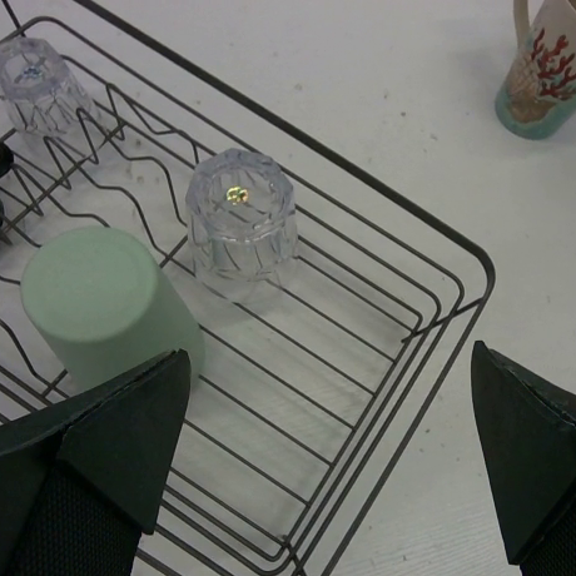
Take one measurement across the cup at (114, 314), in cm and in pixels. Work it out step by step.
Actual span ≈ 6.3 cm
Endpoints: (56, 355), (167, 278)
Span in pixels = √((167 - 56)² + (355 - 278)²) = 135 px
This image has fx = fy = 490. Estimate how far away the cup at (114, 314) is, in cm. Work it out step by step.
Distance from the camera = focal length · actual span / span in pixels = 490 · 6.3 / 135 = 22.9 cm
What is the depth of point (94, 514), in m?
0.095
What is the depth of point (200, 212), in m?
0.291
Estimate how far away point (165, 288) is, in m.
0.250
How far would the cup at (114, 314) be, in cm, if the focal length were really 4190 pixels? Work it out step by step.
Distance from the camera = focal length · actual span / span in pixels = 4190 · 6.3 / 135 = 195.5 cm
